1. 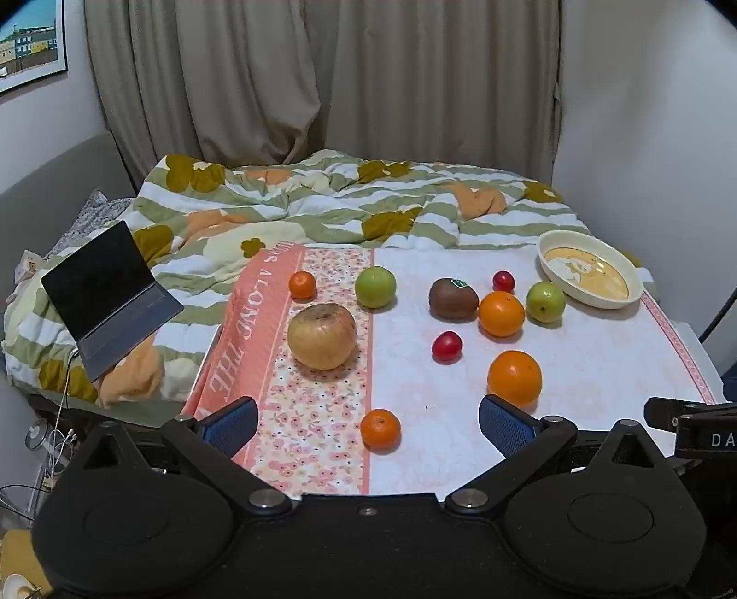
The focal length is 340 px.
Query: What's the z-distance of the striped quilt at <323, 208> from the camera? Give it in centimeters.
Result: 101.0 centimetres.
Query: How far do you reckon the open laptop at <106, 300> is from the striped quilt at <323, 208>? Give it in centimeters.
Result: 69.2 centimetres.
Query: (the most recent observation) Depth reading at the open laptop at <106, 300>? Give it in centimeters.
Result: 71.5 centimetres.
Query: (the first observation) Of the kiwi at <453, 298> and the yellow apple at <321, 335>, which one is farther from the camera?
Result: The kiwi.
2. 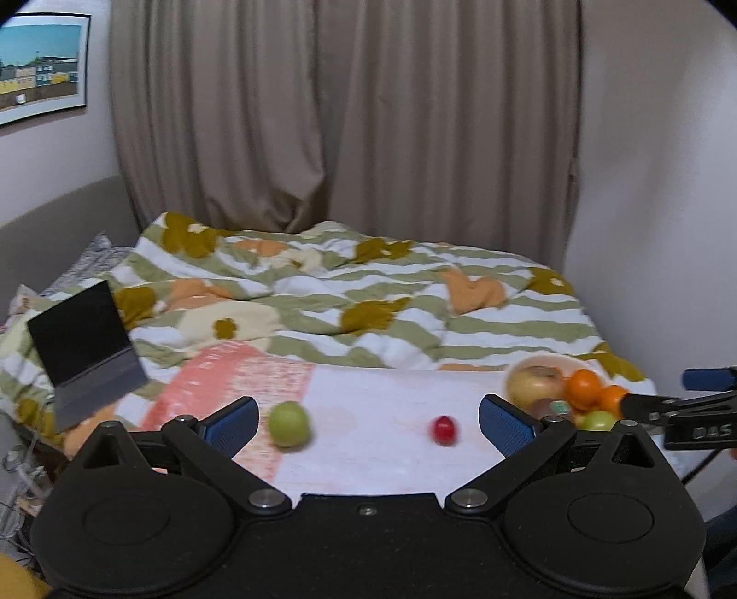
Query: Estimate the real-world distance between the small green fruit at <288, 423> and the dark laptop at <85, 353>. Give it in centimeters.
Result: 76.7 centimetres.
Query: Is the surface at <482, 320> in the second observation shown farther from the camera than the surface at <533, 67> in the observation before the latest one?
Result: No.
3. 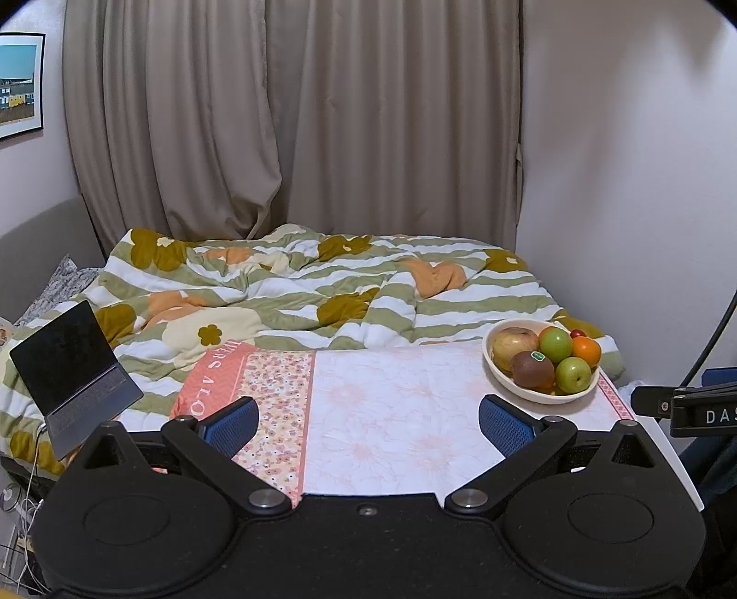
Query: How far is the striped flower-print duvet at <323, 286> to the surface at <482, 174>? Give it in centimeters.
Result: 96.7 centimetres.
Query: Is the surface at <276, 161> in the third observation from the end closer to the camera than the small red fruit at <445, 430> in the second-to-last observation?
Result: No.
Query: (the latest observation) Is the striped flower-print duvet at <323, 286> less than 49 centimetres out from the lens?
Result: No.
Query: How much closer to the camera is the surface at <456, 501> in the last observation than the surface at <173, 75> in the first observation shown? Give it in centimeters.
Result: 96.7 centimetres.
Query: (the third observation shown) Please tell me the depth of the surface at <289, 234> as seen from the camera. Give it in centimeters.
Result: 139.1 centimetres.
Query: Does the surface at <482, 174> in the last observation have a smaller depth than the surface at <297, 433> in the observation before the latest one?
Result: No.
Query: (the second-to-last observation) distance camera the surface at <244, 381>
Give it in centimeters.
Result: 45.6 centimetres.
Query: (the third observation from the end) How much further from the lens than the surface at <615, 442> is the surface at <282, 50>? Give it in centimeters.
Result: 94.2 centimetres.
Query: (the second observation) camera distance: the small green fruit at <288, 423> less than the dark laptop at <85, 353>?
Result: Yes.
